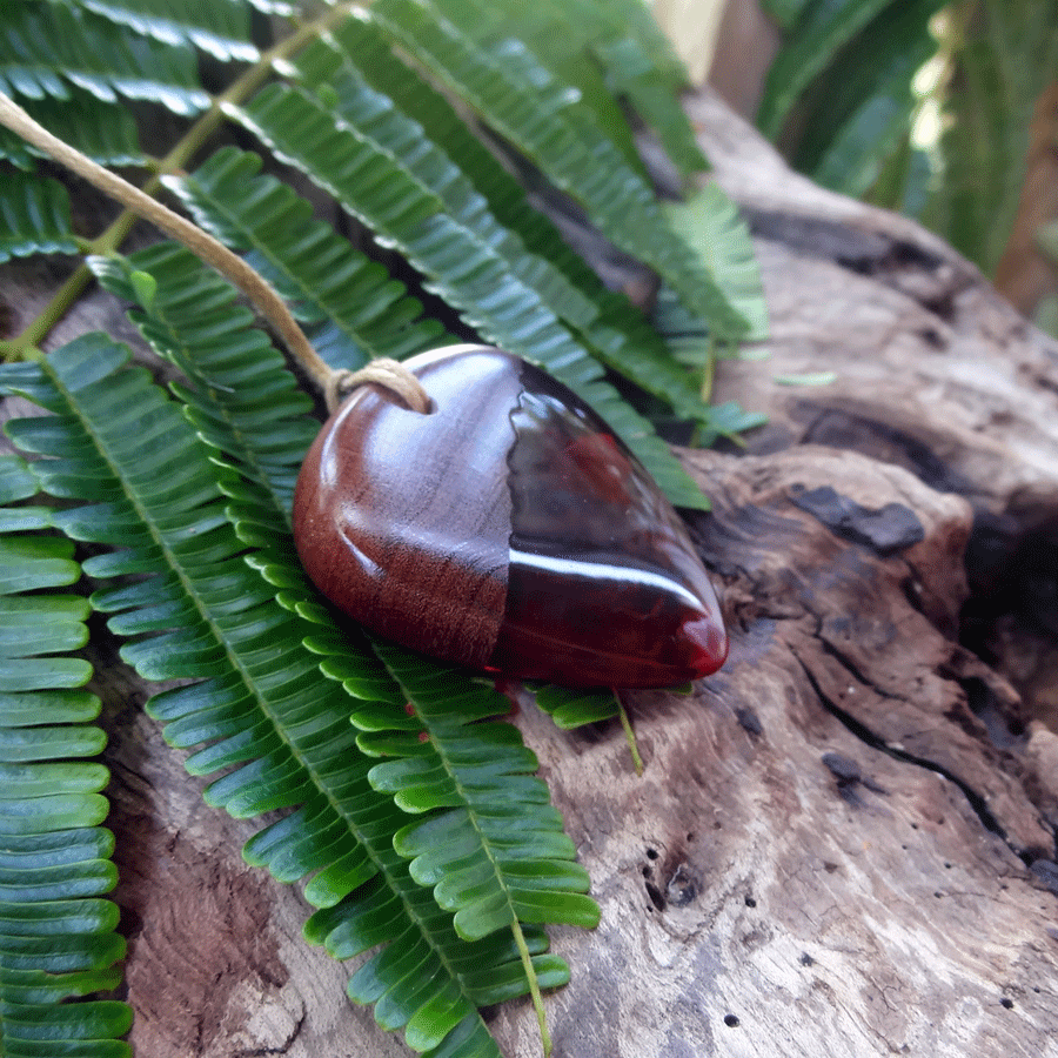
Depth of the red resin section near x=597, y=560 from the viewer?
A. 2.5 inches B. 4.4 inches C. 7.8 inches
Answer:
B. 4.4 inches
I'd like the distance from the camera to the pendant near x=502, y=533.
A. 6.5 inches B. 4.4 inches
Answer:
B. 4.4 inches
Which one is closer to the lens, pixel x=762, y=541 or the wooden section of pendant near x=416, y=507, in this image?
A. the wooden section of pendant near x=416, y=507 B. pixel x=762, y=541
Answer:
A. the wooden section of pendant near x=416, y=507
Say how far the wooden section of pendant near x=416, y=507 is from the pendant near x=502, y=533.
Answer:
0.3 inches
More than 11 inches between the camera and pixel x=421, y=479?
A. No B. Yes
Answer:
A. No
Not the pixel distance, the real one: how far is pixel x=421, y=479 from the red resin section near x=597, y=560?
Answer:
0.8 inches
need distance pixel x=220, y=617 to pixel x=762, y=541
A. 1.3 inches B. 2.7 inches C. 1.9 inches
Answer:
B. 2.7 inches
